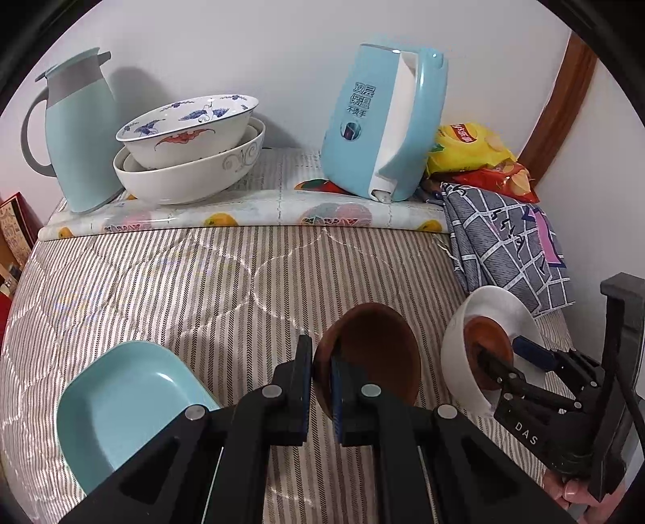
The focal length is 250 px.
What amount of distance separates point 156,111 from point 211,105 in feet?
0.280

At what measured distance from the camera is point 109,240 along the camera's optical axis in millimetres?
222

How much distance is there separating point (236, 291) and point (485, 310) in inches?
9.38

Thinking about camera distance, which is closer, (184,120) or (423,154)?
(423,154)

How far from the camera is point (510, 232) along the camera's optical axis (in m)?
0.261

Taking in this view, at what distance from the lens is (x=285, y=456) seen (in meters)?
0.149

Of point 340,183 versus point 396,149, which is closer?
point 396,149

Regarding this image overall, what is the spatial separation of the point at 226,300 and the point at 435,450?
0.650 feet

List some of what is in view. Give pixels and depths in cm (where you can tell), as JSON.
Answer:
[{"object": "brown dish", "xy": [369, 355], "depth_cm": 13.3}, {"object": "striped bedcover", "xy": [182, 278], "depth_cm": 21.5}, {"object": "fruit-print mat", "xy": [242, 210], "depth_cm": 24.3}, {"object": "blue kettle", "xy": [383, 121], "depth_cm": 21.8}, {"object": "pale jug", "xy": [77, 129]}, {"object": "teal square plate", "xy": [117, 399]}]

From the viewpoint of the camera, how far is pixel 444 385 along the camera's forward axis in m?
0.196

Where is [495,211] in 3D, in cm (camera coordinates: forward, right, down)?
(25.6, 23.1, -9.1)

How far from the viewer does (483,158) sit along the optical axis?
294 millimetres

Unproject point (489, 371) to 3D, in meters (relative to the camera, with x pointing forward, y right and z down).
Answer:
(0.158, 0.140, 0.074)

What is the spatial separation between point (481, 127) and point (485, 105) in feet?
0.288

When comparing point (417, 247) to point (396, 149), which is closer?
point (396, 149)

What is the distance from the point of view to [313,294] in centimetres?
22.9

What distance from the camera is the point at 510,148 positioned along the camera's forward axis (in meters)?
0.386

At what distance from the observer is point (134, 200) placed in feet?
0.819
